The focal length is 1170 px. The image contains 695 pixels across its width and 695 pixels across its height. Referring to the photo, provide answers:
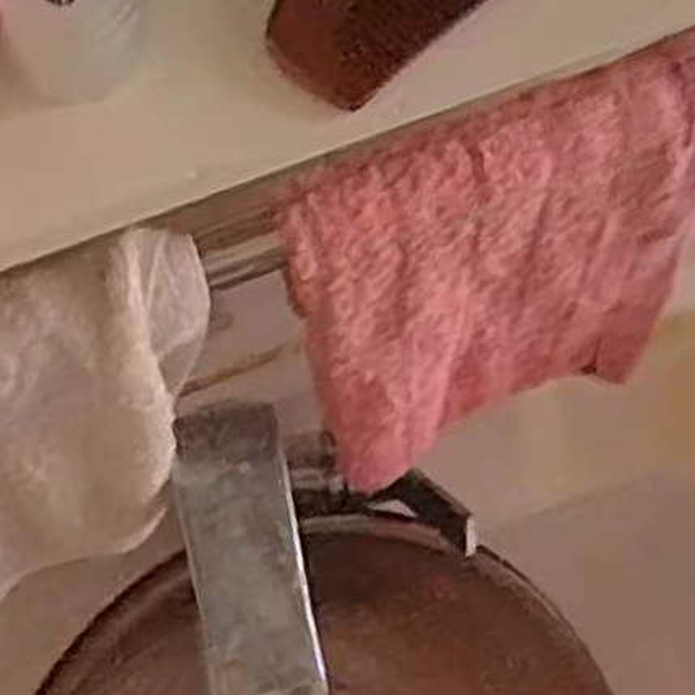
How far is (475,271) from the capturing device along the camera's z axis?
0.42m

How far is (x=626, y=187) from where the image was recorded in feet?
1.34

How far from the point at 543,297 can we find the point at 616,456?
227mm

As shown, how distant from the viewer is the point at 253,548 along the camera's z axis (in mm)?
406

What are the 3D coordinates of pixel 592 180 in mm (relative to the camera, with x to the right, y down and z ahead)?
(83, -57, 396)

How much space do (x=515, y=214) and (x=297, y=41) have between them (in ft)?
0.41

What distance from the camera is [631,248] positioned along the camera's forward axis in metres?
0.46

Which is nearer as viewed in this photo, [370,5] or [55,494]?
[370,5]

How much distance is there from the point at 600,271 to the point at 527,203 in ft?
0.26

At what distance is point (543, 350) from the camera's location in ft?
1.68

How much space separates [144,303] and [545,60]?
0.447 feet

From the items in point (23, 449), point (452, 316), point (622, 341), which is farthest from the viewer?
point (622, 341)

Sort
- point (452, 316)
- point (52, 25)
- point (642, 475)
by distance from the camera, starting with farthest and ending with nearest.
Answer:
point (642, 475)
point (452, 316)
point (52, 25)

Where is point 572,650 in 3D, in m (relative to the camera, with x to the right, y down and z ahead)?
(0.114, 0.153, 0.589)

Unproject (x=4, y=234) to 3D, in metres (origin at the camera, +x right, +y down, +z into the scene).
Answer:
(-0.084, -0.028, 0.286)

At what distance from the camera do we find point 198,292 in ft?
1.19

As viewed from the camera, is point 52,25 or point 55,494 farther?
point 55,494

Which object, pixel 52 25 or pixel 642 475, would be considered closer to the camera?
pixel 52 25

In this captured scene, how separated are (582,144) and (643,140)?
0.073 ft

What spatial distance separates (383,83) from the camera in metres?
0.30

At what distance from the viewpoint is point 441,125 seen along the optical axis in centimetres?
37.7

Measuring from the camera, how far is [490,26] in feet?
1.02

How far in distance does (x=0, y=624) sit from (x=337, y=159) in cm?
40.1
